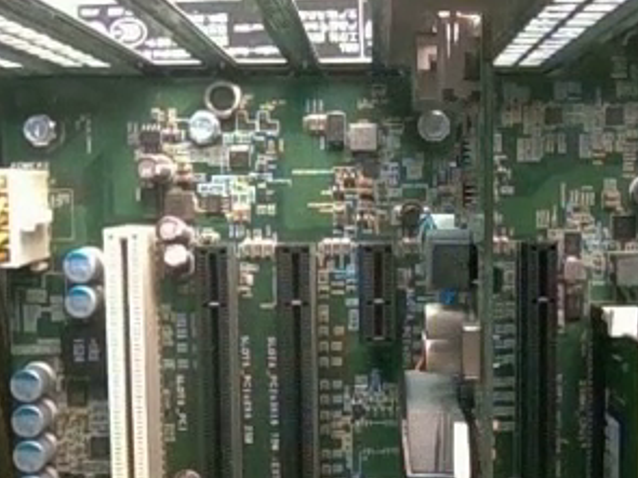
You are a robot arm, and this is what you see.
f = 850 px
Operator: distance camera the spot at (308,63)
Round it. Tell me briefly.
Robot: Close to 21 cm.
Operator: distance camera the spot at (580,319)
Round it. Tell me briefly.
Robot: Close to 22 cm.
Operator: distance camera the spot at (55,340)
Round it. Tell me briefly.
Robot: Close to 22 cm.
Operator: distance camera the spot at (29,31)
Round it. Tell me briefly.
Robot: Close to 17 cm.
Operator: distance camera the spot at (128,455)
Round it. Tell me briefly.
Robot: Close to 22 cm.
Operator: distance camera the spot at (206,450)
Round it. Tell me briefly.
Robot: Close to 22 cm.
